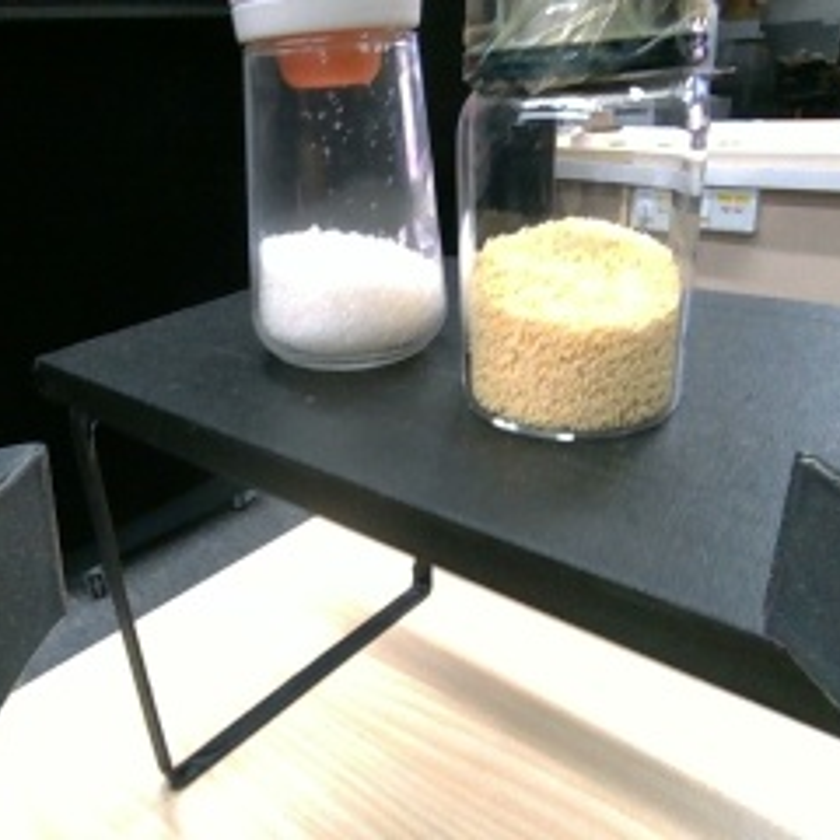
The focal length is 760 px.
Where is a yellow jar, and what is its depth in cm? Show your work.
Position in the image: (575, 264)
Endpoints: (460, 220), (698, 220)
Size in the image = 698 - 460 = 238 px
True size: about 5.7 cm
Depth = focal length * true size / size in the image = 760 * 5.7 / 238 = 18.2 cm
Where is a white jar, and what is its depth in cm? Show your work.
Position in the image: (341, 194)
Endpoints: (246, 188), (431, 177)
Size in the image = sqrt((431 - 246)^2 + (188 - 177)^2) = 185 px
True size: about 5.8 cm
Depth = focal length * true size / size in the image = 760 * 5.8 / 185 = 23.8 cm
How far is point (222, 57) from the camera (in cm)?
130.6
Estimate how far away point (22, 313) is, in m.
1.153
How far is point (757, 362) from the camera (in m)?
0.231
